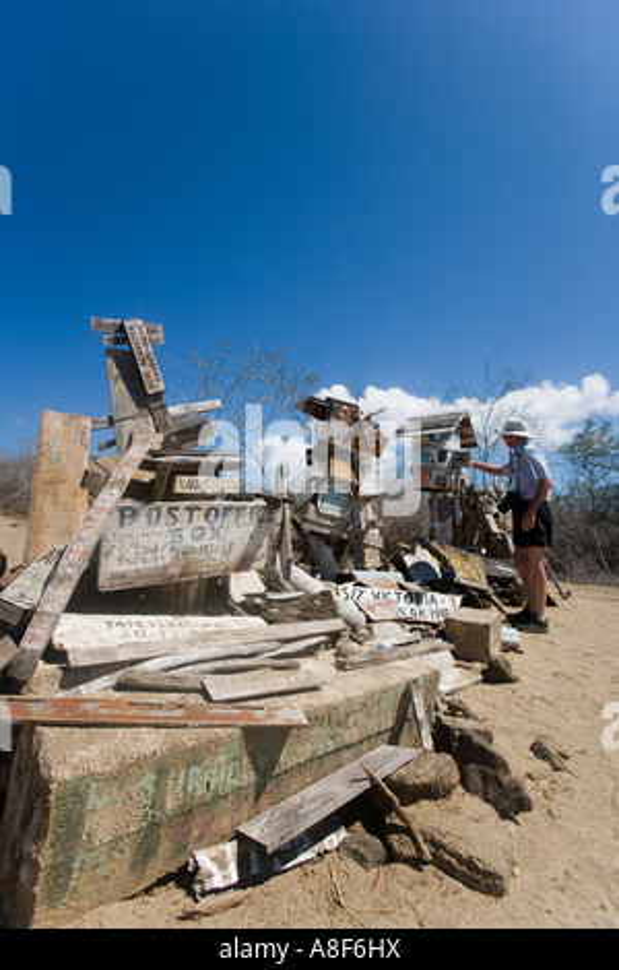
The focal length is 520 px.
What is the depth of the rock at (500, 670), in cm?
466.4
